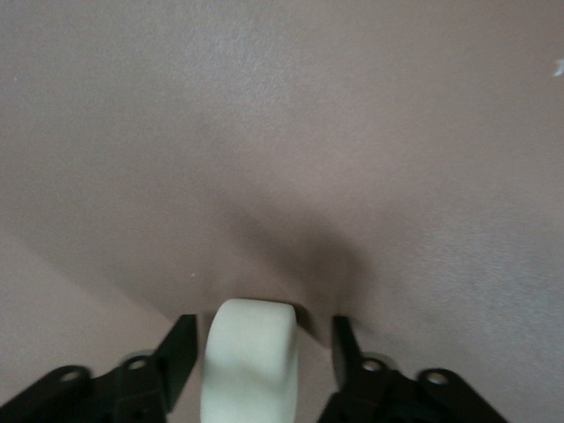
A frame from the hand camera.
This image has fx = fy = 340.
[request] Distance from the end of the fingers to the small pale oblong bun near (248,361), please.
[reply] The gap is 1.8 in.
